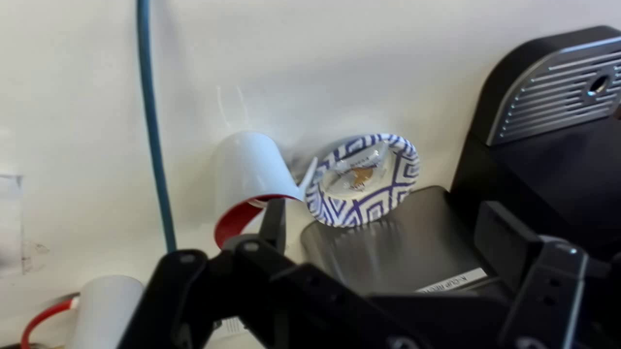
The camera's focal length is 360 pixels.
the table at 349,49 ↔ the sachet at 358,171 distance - 14cm.
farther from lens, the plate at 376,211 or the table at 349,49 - The plate.
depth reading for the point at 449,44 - 38cm.
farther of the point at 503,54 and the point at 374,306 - The point at 503,54.
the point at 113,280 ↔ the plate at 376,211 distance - 36cm.
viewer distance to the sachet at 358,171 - 43cm.
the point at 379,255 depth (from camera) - 47cm.
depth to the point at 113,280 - 46cm.
